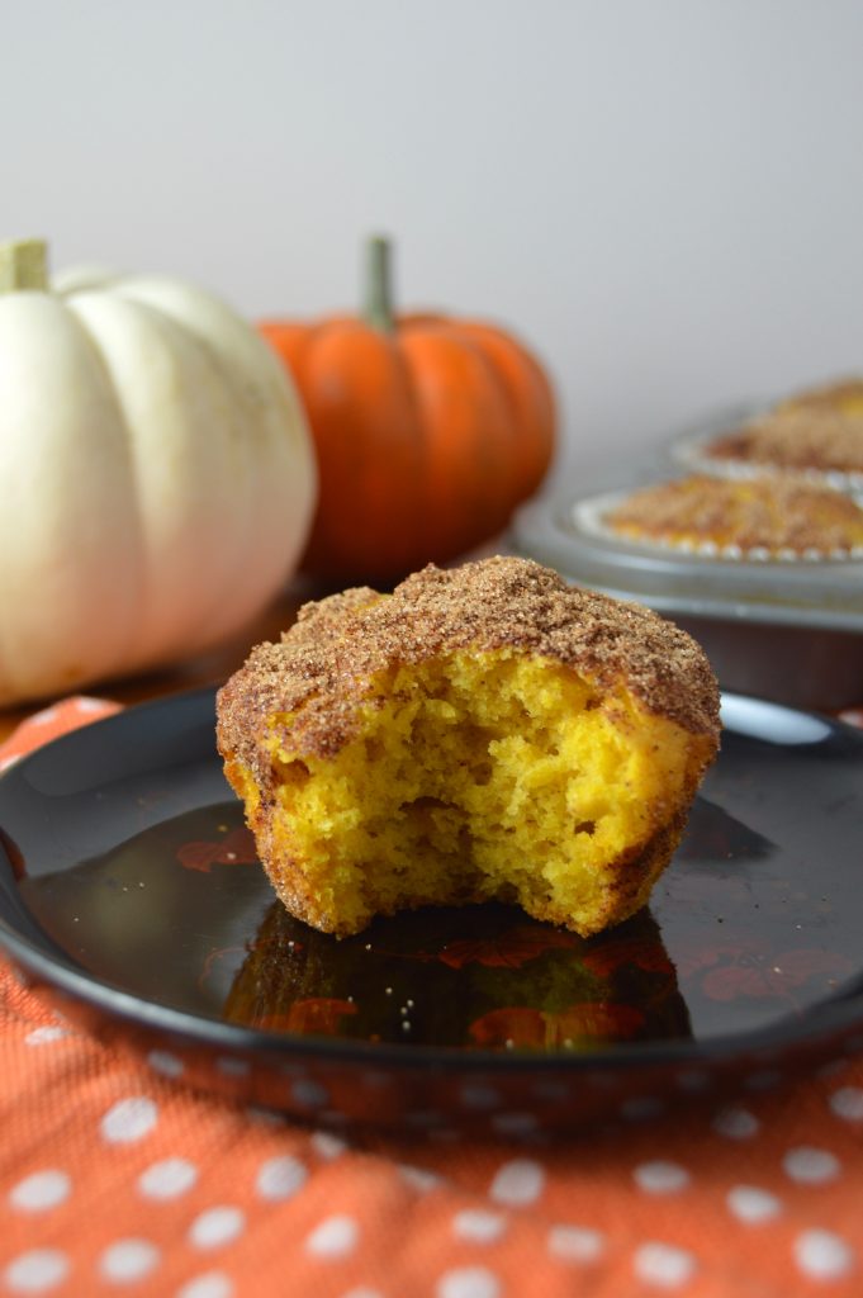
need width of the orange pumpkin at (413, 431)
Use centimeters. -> 7.8 centimeters
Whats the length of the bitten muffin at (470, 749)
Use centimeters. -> 6.9 centimeters
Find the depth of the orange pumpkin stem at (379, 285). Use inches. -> 21.1 inches
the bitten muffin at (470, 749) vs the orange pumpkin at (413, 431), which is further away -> The orange pumpkin
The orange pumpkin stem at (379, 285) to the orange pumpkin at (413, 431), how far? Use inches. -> 1.8 inches
